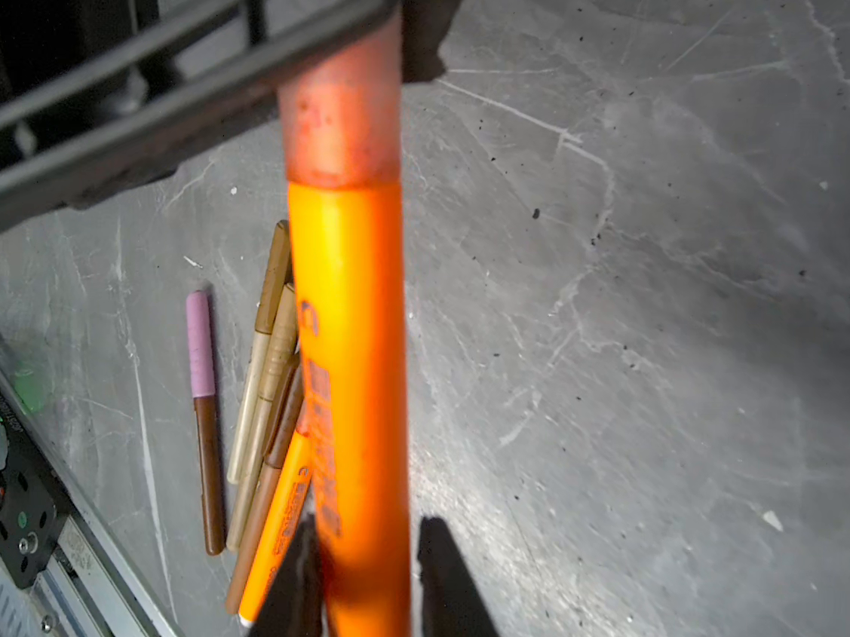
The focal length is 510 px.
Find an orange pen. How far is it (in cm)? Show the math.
Position in the image: (348, 366)
Edges: (302, 372), (406, 370)
Apparent size = sqrt((406 - 302)**2 + (372 - 370)**2) = 104 px
Real size ~ 1.5 cm
Distance = focal length * real size / apparent size = 510 * 1.5 / 104 = 7.4 cm
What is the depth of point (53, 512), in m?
0.34
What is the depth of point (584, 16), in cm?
22.0
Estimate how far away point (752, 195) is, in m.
0.18
